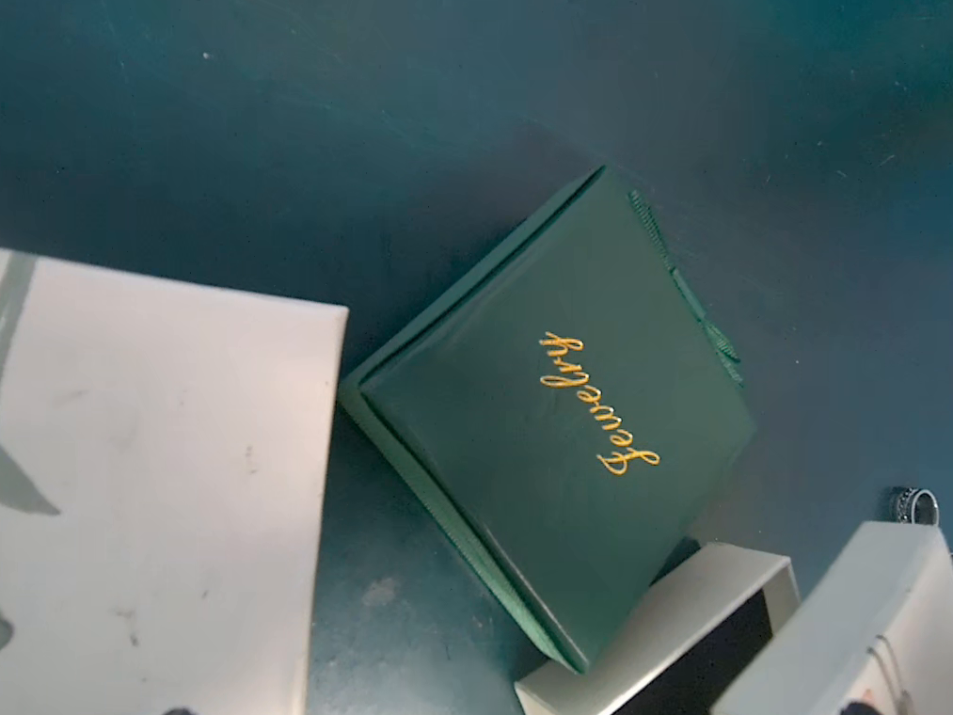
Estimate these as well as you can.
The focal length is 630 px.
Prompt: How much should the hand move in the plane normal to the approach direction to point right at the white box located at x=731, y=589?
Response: right: 6.1 cm, down: 5.2 cm

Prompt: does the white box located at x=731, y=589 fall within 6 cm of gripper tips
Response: no

